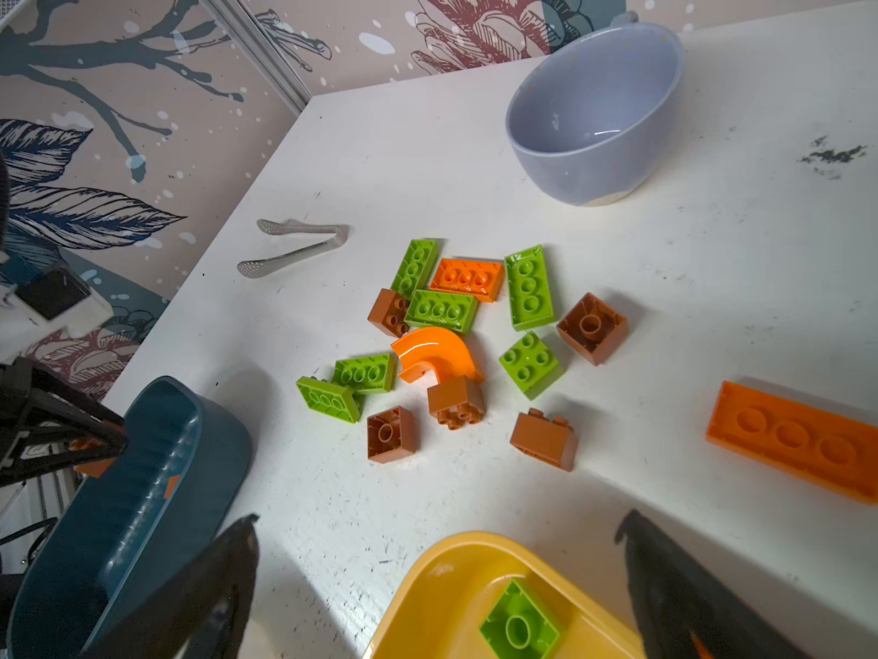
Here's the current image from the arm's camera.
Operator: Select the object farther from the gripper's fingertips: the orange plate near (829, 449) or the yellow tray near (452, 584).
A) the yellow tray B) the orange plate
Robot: B
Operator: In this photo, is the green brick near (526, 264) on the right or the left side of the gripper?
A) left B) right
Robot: B
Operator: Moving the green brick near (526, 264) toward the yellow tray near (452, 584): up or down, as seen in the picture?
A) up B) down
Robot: B
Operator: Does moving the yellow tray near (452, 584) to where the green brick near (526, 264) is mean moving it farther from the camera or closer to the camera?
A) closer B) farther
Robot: B
